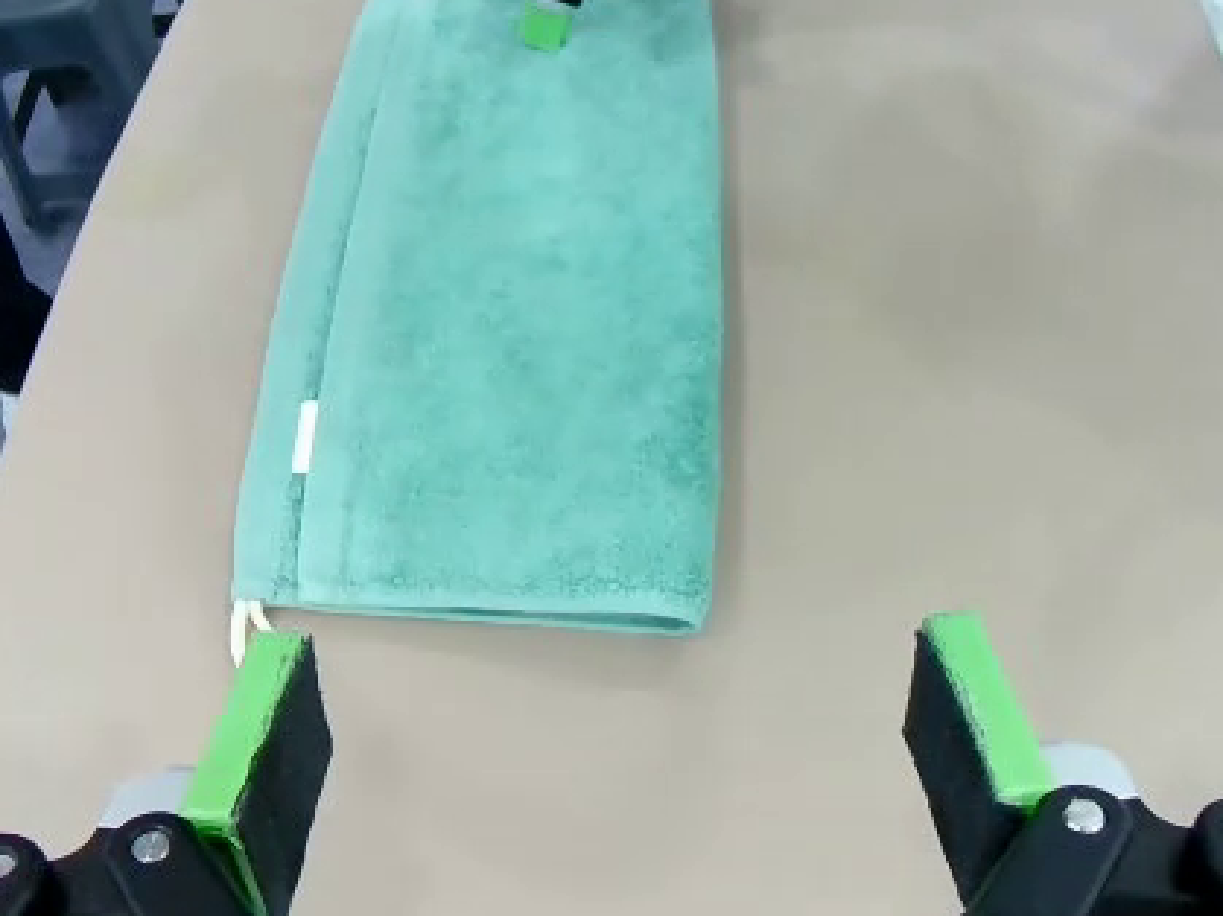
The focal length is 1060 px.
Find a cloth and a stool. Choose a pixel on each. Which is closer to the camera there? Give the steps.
Cloth: at (497, 328), depth: about 43.3 cm
Stool: at (56, 7), depth: about 115.6 cm
Depths: 43.3 < 115.6
Closer to the camera: cloth
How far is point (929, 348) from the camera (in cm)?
44.2
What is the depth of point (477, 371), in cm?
42.4
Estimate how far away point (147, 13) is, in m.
1.26
